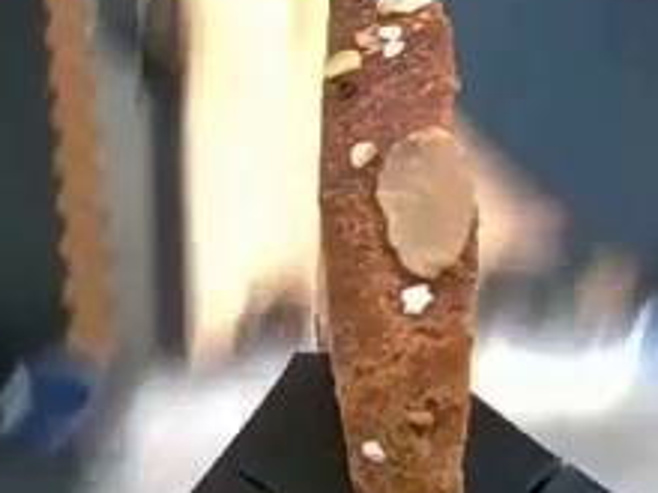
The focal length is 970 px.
**Question:** If I'm looking through this camera, how far away is the spot at <282, 282>? Round it. Answer in a sentence.
**Answer:** I'd say 46 centimetres.

**Question:** What is the Euclidean distance between the spot at <82, 339> and the spot at <282, 282>? Round it. Tell me briefly.
**Answer:** 100 centimetres or so.

**Question:** How big is the depth gap between the spot at <82, 339> and the spot at <405, 174>? Round it. Tell me briefly.
**Answer:** by 133 centimetres

**Question:** Estimate how far the spot at <575, 82> lies from the spot at <405, 174> in the physical scene. Round it. Tell me briefly.
**Answer:** 39 centimetres or so.

**Question:** Given 60 centimetres, is the spot at <602, 473> nearer the camera than that? (Y/N)
**Answer:** Y.

